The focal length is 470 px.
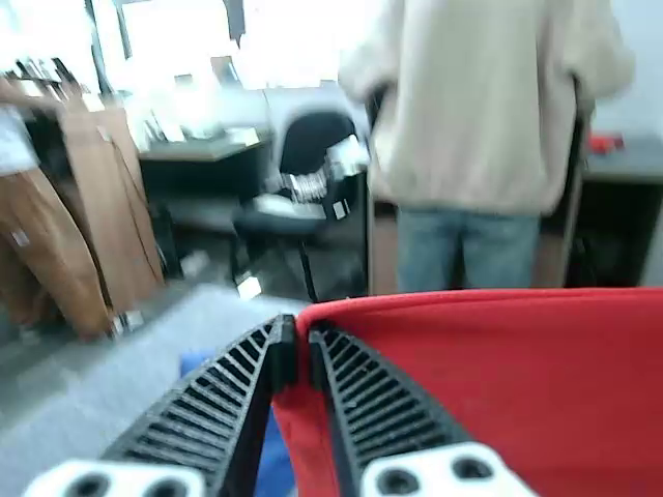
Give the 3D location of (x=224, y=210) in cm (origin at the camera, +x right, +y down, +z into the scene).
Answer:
(-59.8, -20.8, 292.0)

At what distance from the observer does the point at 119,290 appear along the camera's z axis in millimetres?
2202

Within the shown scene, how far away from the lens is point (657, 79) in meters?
1.633

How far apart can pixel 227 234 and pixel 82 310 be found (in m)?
1.112

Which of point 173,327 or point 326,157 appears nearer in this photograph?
point 173,327

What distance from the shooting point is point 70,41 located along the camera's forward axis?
232.0 cm

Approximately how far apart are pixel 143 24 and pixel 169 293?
1611 mm

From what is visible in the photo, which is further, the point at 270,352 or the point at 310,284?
the point at 310,284

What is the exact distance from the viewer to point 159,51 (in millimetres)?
2823

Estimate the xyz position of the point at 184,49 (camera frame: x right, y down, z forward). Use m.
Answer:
(-0.789, -1.133, 2.749)

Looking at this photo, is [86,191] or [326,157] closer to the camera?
[86,191]

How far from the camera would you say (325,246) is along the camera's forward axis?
2.562 metres

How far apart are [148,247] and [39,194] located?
660mm

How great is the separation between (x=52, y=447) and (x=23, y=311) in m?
1.824

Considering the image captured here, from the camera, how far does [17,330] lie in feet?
6.962

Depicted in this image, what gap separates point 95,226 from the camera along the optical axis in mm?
2048

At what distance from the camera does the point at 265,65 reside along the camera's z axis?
2.552 meters
